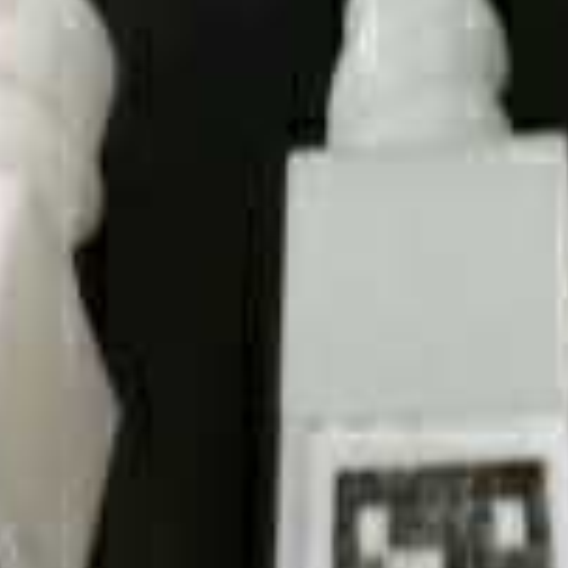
Operator: am i right that point [115, 222] is further from camera than point [42, 317]
Reply YES or NO.
Robot: YES
Operator: what depth is point [222, 503] at
Robot: 118 millimeters
Operator: If I'm looking through this camera, how far away is point [177, 469]?
Robot: 121 millimeters
Operator: Find the distance between point [182, 345] and the camera.
Robot: 127 millimeters
Operator: How far does point [194, 328] lie from the point of view of this shot?
Robot: 128 millimeters
Operator: How far does the camera sit from point [222, 250]?
Robot: 132 millimeters
